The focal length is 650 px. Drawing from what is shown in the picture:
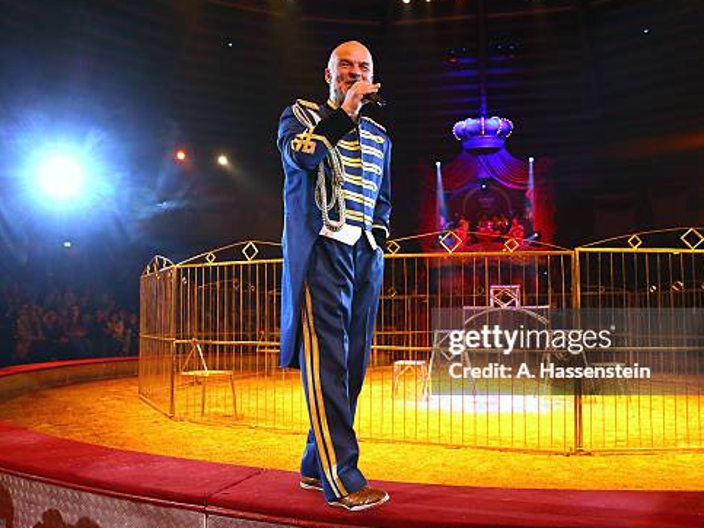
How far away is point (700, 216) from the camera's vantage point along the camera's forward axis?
14.4 metres

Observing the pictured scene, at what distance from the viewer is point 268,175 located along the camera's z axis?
54.0 ft

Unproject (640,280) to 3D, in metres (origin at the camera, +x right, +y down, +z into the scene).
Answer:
(6.69, 0.39, 15.12)

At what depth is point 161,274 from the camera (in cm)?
685

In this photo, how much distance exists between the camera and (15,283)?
11220 mm

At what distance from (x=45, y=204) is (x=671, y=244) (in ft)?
44.1

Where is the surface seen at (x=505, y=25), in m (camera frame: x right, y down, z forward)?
(3.79, -5.91, 16.04)

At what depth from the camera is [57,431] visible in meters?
5.68

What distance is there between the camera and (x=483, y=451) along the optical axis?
4.98 metres

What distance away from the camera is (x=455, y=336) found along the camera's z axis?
8.51 meters

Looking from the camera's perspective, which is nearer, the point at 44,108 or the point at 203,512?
the point at 203,512

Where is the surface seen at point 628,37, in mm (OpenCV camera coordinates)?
(6454, -5284, 15094)

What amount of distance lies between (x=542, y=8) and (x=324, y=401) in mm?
15600

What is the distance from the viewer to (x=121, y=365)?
10073 mm

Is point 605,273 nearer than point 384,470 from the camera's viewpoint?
No

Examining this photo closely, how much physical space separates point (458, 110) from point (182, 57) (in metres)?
7.05

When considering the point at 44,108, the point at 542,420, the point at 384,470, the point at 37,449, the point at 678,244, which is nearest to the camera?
the point at 37,449

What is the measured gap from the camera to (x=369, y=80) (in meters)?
2.37

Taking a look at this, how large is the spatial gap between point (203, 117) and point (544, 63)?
8563mm

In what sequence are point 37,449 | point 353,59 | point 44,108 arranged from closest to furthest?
point 353,59 → point 37,449 → point 44,108

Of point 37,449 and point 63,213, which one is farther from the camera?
point 63,213

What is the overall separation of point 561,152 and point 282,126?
15.5m

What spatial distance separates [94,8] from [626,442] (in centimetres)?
1258
